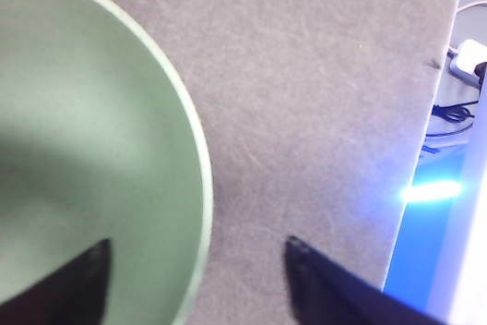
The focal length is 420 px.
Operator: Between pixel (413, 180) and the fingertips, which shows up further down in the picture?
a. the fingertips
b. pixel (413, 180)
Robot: a.
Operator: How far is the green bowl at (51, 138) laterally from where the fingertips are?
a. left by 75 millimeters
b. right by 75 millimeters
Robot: a.
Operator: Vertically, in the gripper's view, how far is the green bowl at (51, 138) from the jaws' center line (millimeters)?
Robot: Up by 11 millimeters
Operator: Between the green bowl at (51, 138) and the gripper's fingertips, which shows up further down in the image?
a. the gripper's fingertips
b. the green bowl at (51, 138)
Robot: a.
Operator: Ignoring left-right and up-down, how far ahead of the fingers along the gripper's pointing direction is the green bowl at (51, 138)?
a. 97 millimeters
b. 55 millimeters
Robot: a.
